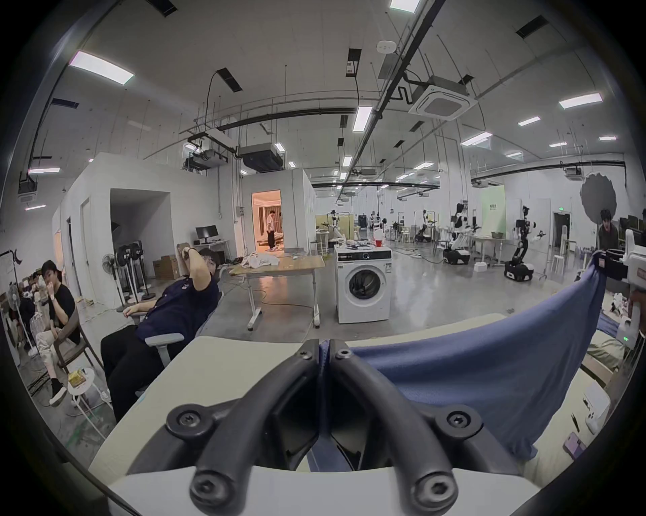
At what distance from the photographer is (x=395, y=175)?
7.675 metres

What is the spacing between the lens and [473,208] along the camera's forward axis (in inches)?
219.13

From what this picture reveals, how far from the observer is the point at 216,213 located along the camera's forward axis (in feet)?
19.302

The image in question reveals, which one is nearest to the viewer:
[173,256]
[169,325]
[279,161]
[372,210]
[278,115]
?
[169,325]

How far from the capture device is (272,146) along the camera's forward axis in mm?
4917

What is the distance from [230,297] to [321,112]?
4.340 m

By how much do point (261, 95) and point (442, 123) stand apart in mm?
5626

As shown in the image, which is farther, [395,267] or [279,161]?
[279,161]

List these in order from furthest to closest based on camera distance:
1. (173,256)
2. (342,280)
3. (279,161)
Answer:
(279,161) > (173,256) > (342,280)

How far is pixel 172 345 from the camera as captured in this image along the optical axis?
2.630ft

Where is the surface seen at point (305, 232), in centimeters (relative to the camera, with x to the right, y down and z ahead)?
(-63.9, -93.8, 680.0)

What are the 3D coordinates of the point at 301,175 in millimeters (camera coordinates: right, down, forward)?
(-769, -2975, 6404)

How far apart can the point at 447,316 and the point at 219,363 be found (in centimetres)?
244.5

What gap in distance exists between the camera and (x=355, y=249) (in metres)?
2.028

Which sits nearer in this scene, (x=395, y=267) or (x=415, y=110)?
(x=415, y=110)

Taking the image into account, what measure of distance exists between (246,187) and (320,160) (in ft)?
11.738

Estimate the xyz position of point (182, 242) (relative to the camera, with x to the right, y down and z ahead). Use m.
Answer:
(-4.001, -0.463, 4.457)

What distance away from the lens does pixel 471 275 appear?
3.248 metres

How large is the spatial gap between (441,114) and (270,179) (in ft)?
18.887

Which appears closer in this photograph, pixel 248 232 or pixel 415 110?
pixel 415 110

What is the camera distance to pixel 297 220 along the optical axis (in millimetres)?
6720

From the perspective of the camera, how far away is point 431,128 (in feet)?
19.115

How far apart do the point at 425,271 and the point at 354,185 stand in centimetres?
507.9
